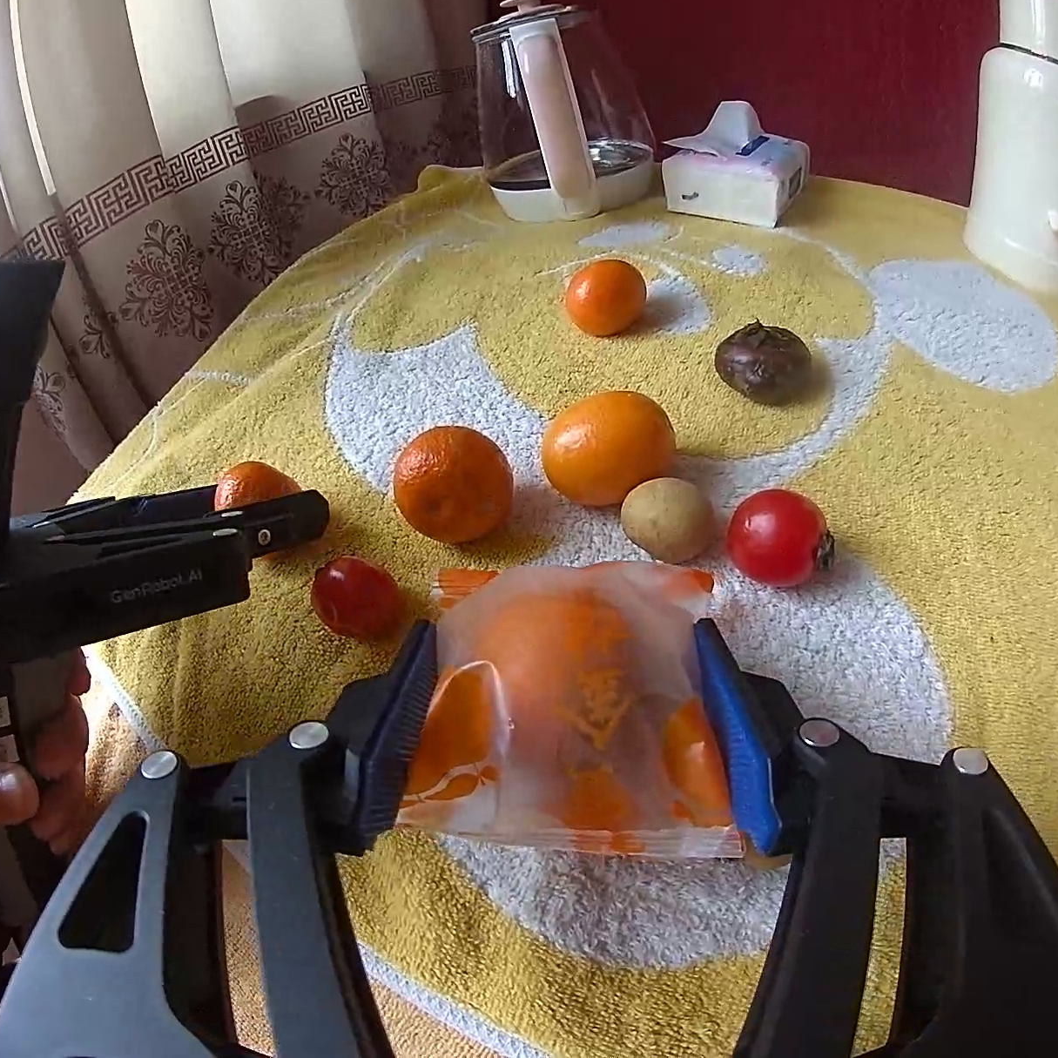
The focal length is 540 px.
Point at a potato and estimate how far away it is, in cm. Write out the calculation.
Pixel: (666, 519)
Edges: (633, 489), (710, 550)
Size in the image = sqrt((710 - 633)^2 + (550 - 489)^2) = 98 px
True size: about 3.0 cm
Distance = focal length * true size / size in the image = 540 * 3.0 / 98 = 16.5 cm
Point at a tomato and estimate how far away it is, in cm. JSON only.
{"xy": [778, 535], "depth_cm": 13.9}
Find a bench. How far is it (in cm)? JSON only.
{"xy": [958, 535], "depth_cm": 14.8}
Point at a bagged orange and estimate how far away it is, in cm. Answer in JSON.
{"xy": [565, 693], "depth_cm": 9.8}
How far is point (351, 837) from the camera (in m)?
0.06
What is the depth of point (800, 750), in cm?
7.2
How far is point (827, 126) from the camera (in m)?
0.62
